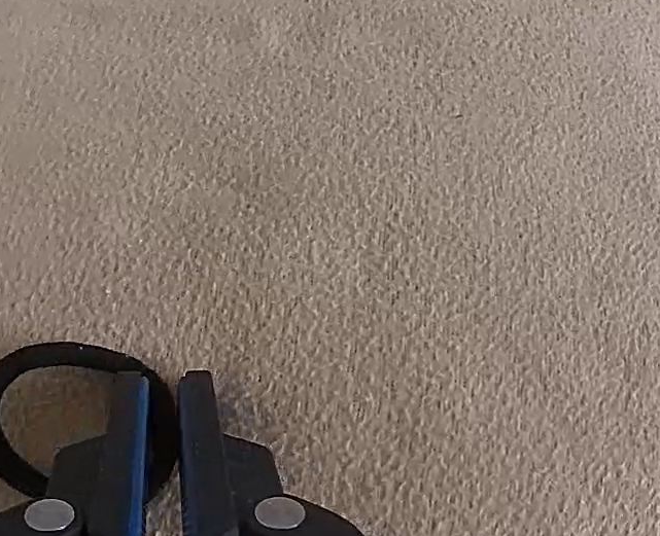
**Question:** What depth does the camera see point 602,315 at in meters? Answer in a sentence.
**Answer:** Relative to the camera, point 602,315 sits at a depth of 0.134 m.

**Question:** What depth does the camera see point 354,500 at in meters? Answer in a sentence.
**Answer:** Point 354,500 lies at roughly 0.116 m from the camera.

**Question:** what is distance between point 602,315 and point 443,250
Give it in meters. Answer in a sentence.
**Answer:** Measured in 3D, the distance from point 602,315 to point 443,250 is 0.040 m.

